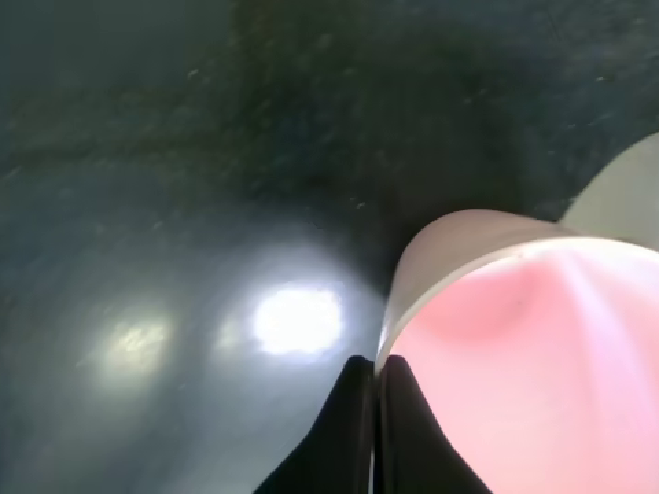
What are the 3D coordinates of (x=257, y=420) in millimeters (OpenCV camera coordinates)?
(-29, 70, 179)

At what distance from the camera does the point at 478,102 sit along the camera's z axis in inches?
6.48

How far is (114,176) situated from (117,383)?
0.248 ft

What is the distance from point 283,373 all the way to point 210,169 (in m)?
0.083

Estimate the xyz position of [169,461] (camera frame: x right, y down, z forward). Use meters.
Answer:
(-0.063, 0.085, 0.178)

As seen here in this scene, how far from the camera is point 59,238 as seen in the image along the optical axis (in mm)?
150

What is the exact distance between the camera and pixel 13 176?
0.144 m

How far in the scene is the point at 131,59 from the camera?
14.1 cm

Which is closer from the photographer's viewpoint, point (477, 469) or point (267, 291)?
point (477, 469)

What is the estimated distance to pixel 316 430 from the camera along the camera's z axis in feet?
0.229

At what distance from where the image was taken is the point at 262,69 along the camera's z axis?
0.488ft

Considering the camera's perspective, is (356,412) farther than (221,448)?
No

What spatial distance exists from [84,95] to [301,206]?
0.076 meters

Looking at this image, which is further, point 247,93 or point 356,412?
point 247,93

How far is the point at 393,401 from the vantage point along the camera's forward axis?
3.06 inches

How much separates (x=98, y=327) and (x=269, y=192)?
0.252 feet

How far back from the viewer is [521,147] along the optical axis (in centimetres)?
17.2

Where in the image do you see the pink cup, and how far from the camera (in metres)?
(567, 371), 0.130 metres
